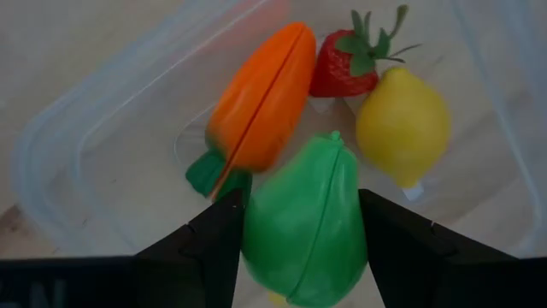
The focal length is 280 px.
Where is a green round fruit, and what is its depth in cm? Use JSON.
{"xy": [303, 223], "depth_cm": 8.9}
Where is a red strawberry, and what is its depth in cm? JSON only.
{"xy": [350, 63], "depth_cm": 12.5}
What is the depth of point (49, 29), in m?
0.137
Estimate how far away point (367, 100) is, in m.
0.134
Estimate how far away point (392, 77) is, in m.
0.127
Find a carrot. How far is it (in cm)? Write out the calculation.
Pixel: (257, 98)
Endpoints: (213, 191), (307, 26)
Size in the image = sqrt((307 - 213)**2 + (191 - 26)**2) = 190 px
Real size ~ 8.6 cm
Distance = focal length * real size / size in the image = 280 * 8.6 / 190 = 12.7 cm
